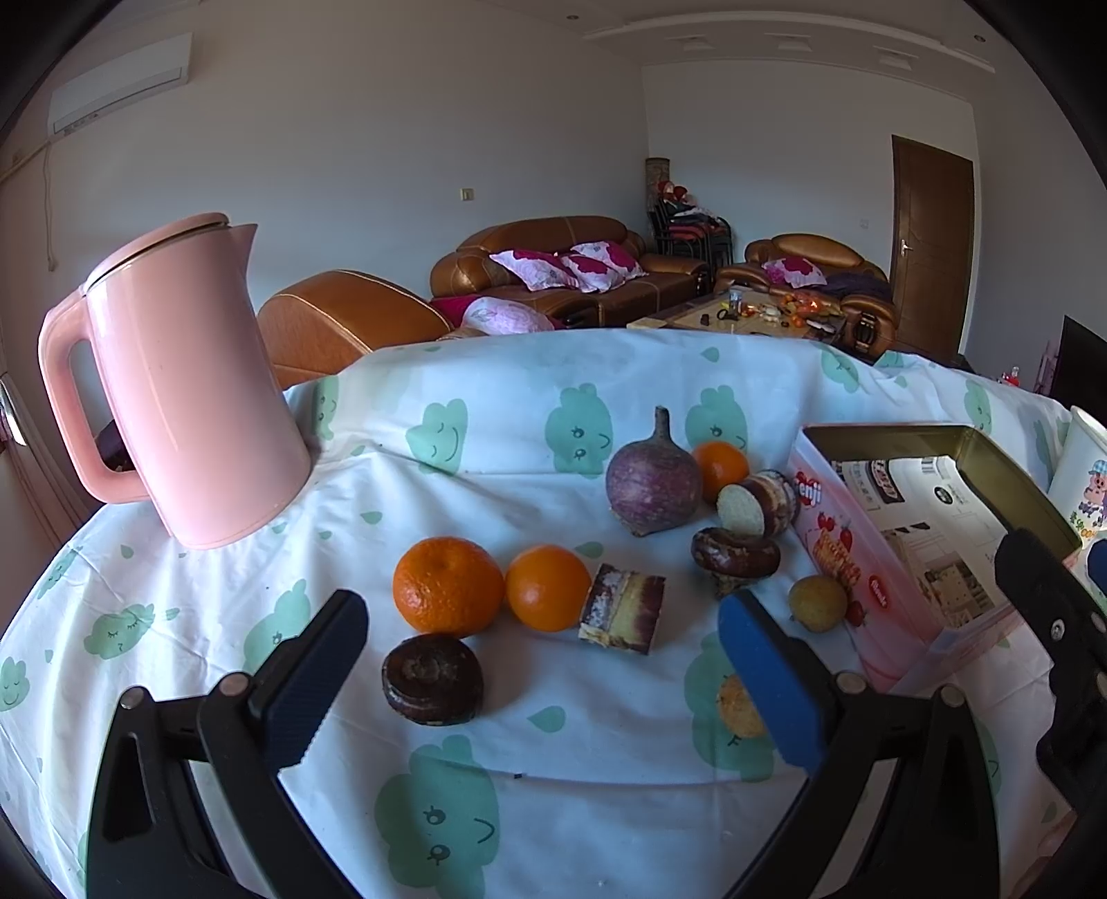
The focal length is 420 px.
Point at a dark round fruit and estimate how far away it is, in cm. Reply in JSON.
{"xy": [432, 678], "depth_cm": 13.7}
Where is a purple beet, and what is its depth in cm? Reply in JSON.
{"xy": [655, 485], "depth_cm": 19.8}
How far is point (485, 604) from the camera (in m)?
0.165
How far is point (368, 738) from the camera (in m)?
0.131
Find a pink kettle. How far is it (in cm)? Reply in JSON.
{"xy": [213, 441], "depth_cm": 21.5}
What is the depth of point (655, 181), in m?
3.602
